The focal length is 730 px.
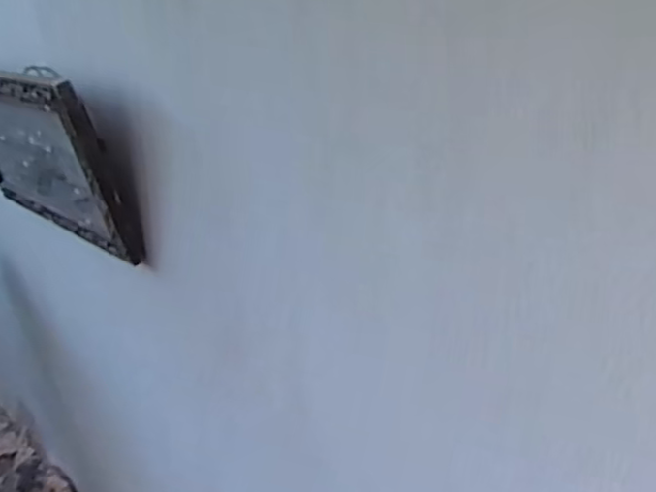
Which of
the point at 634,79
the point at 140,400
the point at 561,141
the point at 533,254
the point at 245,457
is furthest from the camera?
the point at 140,400

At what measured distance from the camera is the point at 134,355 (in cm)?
122.0

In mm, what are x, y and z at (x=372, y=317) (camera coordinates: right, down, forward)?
(46, 73, 751)

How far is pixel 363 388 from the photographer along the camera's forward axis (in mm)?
793

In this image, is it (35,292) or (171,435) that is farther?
(35,292)

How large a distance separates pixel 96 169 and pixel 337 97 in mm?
449

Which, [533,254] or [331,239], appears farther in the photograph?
[331,239]

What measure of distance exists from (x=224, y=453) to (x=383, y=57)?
2.489 feet

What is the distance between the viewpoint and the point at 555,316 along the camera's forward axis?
22.85 inches

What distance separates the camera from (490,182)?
0.589 m

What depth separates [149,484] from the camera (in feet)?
4.351

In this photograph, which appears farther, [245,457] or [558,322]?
[245,457]

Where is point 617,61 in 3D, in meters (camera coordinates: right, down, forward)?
(0.188, -0.120, 0.483)

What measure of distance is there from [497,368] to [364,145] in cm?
23.4

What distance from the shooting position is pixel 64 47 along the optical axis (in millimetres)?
1108

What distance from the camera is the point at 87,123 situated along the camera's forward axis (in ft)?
3.190

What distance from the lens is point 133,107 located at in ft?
3.198

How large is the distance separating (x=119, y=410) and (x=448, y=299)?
2.815 ft

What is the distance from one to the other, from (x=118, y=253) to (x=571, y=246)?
27.37 inches

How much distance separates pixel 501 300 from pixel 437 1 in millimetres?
246

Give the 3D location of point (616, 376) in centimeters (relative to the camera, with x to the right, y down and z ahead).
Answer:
(21.4, 9.7, 55.0)

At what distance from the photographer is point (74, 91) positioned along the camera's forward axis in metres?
0.949

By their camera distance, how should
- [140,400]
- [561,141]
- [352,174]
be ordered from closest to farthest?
[561,141] < [352,174] < [140,400]
